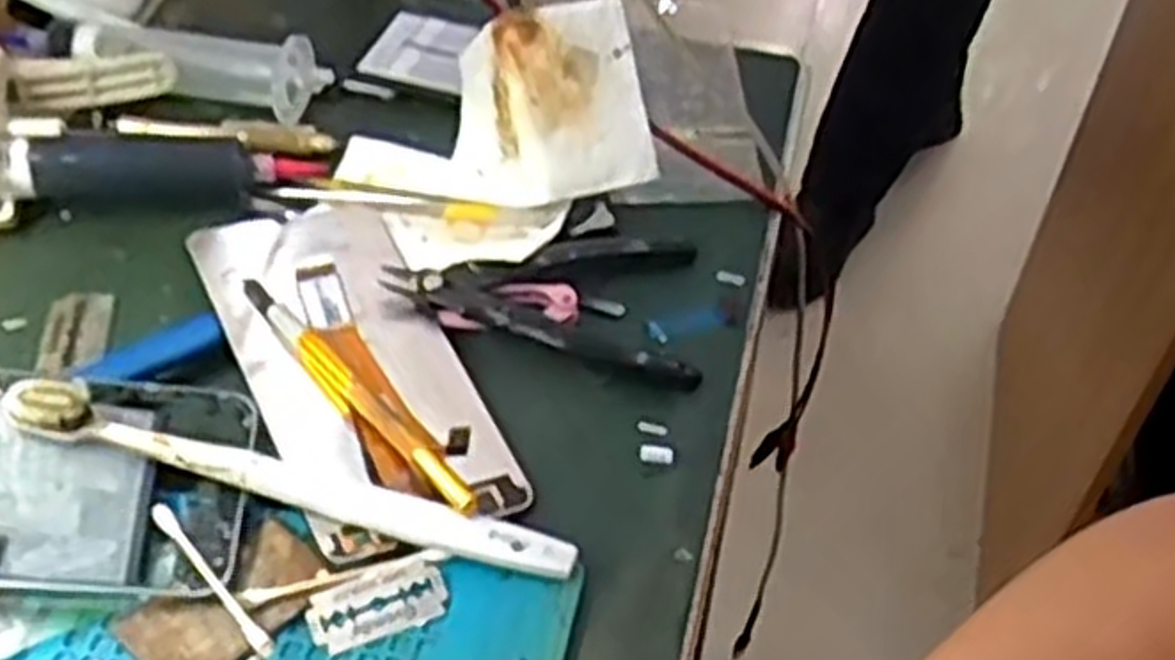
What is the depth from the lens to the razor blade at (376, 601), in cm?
38.2
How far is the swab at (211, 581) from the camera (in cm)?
37.6
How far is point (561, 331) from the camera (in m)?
0.455
